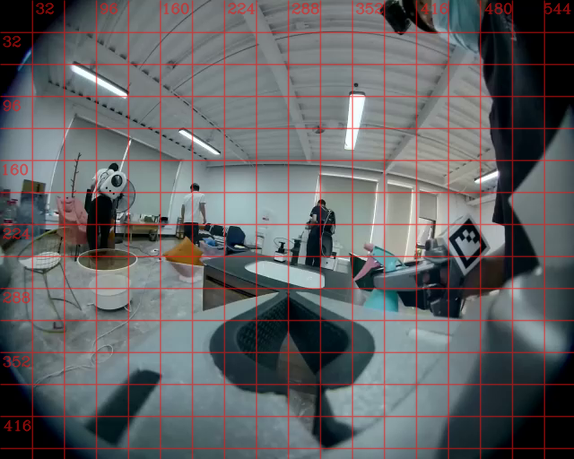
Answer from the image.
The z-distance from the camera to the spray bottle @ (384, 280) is 0.2m.
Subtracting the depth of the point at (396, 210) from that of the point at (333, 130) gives -0.8m.
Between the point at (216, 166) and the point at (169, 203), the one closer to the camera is the point at (169, 203).
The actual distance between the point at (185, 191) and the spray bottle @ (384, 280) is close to 5.5m.
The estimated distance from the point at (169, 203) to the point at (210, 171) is 1.9m.
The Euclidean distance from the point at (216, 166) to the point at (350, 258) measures 5.4m.
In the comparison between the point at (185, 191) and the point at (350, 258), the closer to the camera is the point at (350, 258).
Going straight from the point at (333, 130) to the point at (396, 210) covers 2.6m.
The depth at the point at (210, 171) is 4.6m.
